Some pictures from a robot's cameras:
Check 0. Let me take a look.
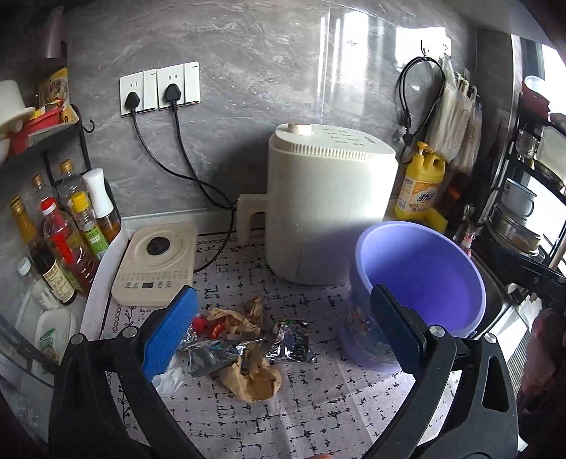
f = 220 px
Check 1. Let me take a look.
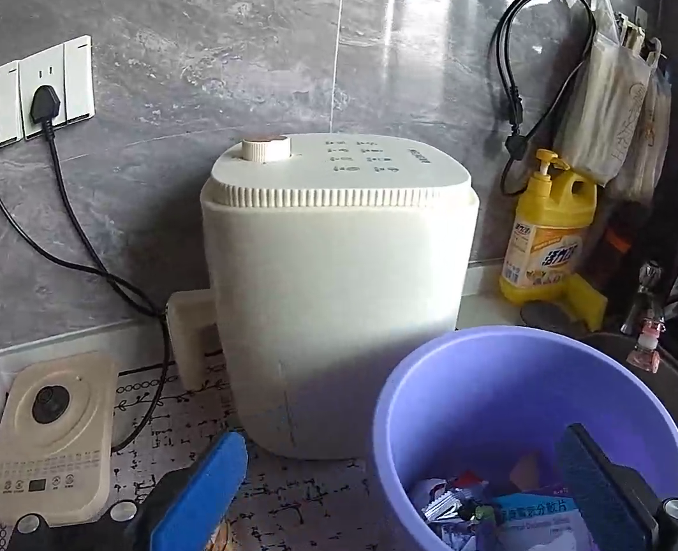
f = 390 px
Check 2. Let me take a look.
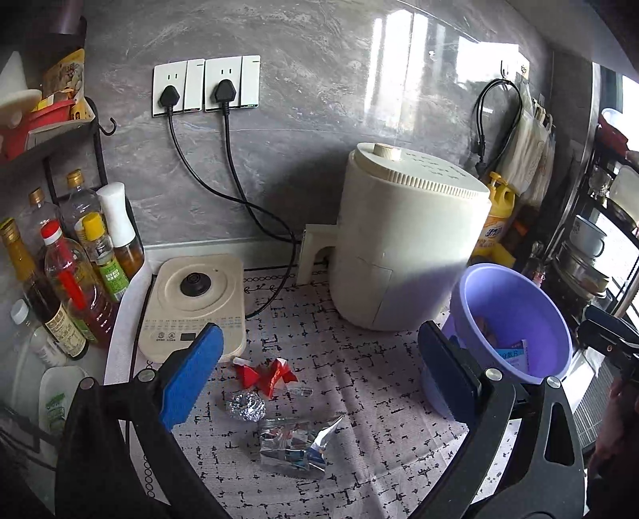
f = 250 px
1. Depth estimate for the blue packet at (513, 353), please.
23.3 cm
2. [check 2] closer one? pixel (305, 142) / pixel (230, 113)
pixel (230, 113)
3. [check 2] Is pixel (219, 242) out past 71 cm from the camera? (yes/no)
no
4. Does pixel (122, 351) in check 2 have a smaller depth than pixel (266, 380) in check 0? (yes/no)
no
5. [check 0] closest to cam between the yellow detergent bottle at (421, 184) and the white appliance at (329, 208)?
the white appliance
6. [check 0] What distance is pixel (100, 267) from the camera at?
33.4 cm
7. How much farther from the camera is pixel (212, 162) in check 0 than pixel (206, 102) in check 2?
14.7 cm
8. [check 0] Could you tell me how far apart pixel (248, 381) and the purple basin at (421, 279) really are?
30.3 cm
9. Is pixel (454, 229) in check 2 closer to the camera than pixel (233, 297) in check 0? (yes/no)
yes
